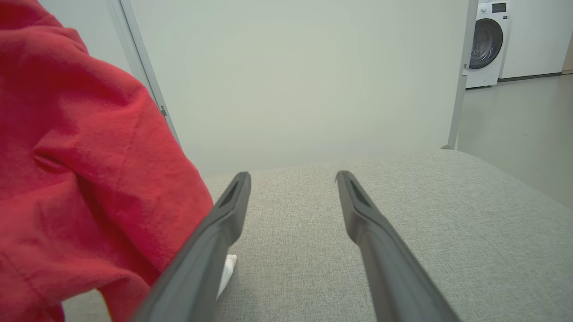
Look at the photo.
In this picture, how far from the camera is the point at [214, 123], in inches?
29.0 inches

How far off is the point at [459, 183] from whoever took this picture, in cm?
33.3 centimetres

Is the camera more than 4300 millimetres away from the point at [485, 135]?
no

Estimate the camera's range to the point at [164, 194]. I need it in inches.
5.5 inches

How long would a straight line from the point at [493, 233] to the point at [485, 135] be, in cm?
207.8 centimetres

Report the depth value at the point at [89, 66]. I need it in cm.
12.8 centimetres

